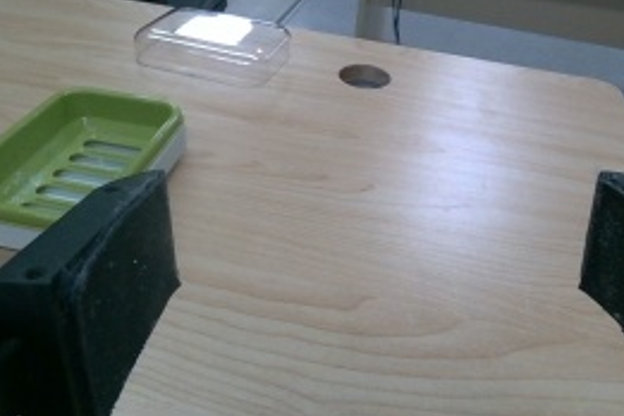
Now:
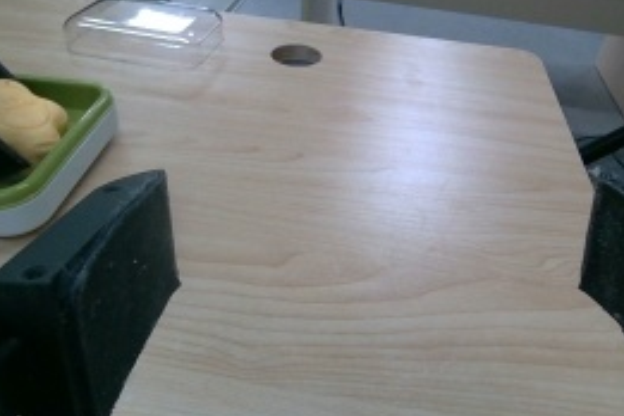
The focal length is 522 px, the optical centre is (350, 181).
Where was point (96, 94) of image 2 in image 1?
[168, 111]
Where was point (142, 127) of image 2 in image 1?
[208, 147]
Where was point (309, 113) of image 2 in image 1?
[378, 140]
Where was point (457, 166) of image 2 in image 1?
[536, 208]
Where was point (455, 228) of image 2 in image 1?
[536, 279]
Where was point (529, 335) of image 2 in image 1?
out of view
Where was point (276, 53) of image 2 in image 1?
[343, 73]
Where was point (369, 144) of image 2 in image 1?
[442, 178]
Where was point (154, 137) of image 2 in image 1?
[220, 158]
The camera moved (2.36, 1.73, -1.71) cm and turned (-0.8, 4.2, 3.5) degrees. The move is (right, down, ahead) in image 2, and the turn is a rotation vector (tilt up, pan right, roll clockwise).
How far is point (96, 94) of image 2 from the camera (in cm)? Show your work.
In image 1: (168, 111)
Lens distortion: small
Without the rotation = (168, 111) rotated by (0.8, -4.2, -3.5) degrees = (119, 114)
Disparity in x = 119 - 96 = 23 px
Pixels from centre = 119 - 350 = -231 px
Depth = (focal length * move right - pixels from centre * move ahead) / disparity = (522 * 2.36 - (-231) * (-1.71)) / 23 = (1231.92 - 395.01) / 23 = 836.91 / 23 = 36.4 cm
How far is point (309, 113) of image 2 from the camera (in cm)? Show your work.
In image 1: (378, 140)
Lens distortion: small
Without the rotation = (378, 140) rotated by (0.8, -4.2, -3.5) degrees = (337, 132)
Disparity in x = 337 - 309 = 28 px
Pixels from centre = 337 - 350 = -13 px
Depth = (focal length * move right - pixels from centre * move ahead) / disparity = (522 * 2.36 - (-13) * (-1.71)) / 28 = (1231.92 - 22.23) / 28 = 1209.69 / 28 = 43.2 cm
